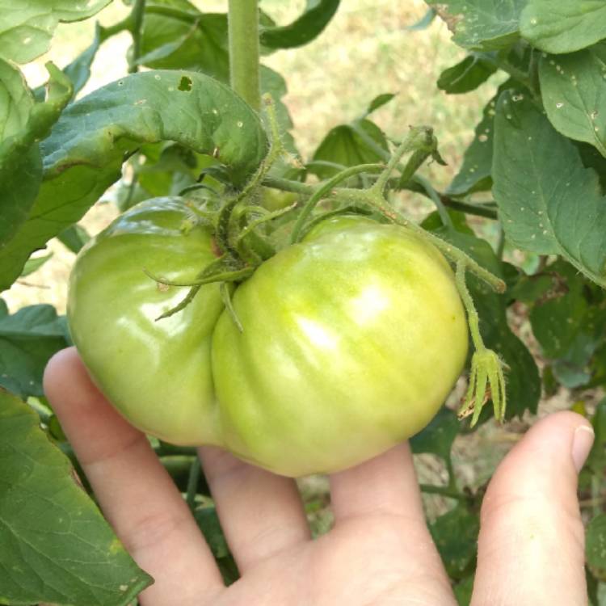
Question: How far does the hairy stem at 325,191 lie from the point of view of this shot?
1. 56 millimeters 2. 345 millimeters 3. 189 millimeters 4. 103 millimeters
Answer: 2

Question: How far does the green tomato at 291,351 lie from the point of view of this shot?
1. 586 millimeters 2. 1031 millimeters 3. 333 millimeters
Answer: 3

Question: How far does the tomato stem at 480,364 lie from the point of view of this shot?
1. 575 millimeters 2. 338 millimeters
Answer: 2

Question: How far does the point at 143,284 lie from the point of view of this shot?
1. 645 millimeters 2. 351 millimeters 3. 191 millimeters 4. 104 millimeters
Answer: 2

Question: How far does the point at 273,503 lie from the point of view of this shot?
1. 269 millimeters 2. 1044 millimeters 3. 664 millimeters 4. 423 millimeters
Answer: 4

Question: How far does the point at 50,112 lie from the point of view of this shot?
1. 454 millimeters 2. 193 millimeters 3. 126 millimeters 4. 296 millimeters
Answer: 4

